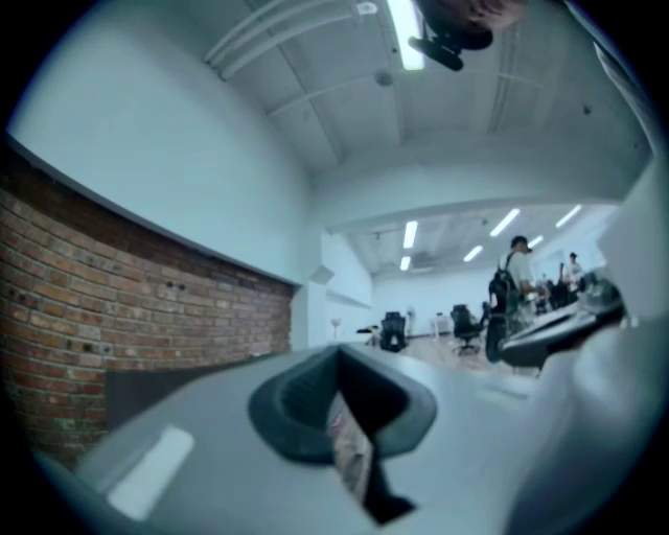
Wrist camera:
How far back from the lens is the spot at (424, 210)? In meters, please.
Around 1.520 m.

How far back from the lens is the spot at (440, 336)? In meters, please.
Around 4.591 m.

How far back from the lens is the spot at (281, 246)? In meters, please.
Around 1.347 m.

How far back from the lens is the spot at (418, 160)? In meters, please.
Around 1.625 m.

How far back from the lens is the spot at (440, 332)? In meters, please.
Around 4.815 m.

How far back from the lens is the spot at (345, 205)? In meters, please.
Around 1.807 m.

